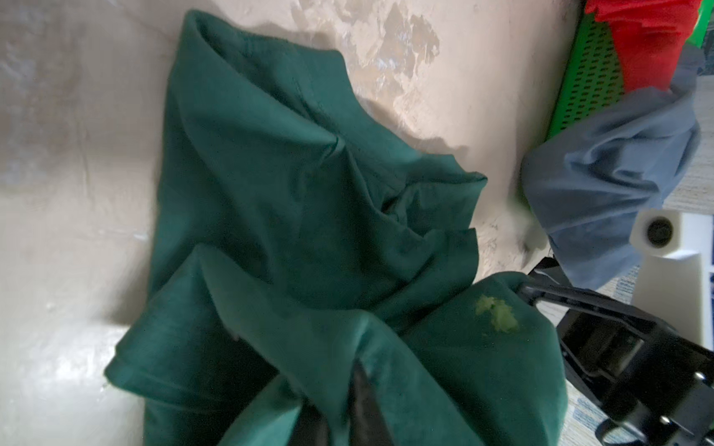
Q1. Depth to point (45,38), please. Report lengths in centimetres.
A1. Its depth is about 8.7 cm.

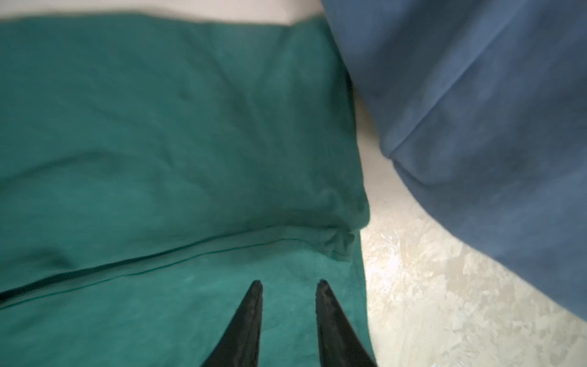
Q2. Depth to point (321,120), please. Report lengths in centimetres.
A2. Its depth is about 14.2 cm.

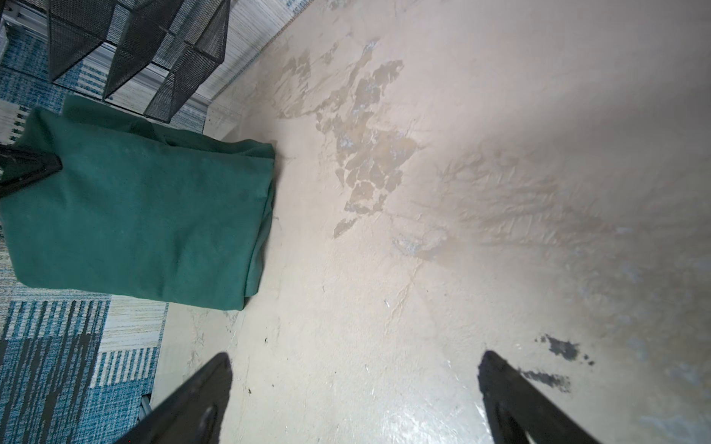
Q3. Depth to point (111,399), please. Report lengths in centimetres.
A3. Its depth is about 59.1 cm.

